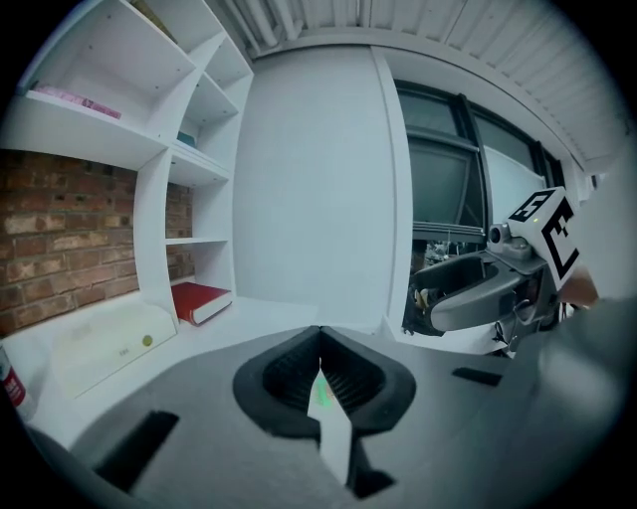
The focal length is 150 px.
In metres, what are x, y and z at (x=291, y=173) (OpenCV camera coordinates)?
(-0.152, -0.462, 0.793)

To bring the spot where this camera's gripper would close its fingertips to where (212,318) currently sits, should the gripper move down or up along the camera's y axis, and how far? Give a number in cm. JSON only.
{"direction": "down", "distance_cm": 15.4}

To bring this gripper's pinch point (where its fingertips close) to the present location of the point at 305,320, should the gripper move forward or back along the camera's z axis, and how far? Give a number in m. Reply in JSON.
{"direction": "forward", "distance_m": 0.337}

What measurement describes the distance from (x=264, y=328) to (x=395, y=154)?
1.032 meters

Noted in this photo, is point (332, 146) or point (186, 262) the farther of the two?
point (332, 146)

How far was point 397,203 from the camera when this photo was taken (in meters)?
0.740

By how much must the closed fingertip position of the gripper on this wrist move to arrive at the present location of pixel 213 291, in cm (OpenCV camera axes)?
(-38.0, 8.2, 35.6)

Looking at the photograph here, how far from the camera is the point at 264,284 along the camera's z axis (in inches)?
35.11

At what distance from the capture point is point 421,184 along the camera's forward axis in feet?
3.456

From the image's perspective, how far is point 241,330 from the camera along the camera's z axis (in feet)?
1.214

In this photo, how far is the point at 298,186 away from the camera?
2.611 feet

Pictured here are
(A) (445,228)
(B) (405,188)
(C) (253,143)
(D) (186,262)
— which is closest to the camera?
(D) (186,262)

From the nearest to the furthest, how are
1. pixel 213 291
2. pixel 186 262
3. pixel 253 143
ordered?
pixel 213 291, pixel 186 262, pixel 253 143

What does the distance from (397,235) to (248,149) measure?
3.474 ft

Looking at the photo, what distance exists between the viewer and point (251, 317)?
0.445 metres

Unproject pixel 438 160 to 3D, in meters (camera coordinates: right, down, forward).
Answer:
(1.065, -0.828, 0.988)

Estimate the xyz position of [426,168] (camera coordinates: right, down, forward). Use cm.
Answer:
(93.0, -73.4, 102.0)

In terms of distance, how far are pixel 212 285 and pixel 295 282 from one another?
437 millimetres

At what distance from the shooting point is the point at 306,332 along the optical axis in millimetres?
95

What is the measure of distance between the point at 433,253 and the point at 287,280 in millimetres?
1195

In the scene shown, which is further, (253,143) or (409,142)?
(409,142)

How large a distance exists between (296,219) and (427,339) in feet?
3.644

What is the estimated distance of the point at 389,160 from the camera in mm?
723

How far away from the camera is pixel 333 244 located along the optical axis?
808 mm

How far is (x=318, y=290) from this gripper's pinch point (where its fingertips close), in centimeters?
75.6

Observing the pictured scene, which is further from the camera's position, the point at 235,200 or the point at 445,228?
the point at 445,228

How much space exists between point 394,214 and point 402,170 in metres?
0.260
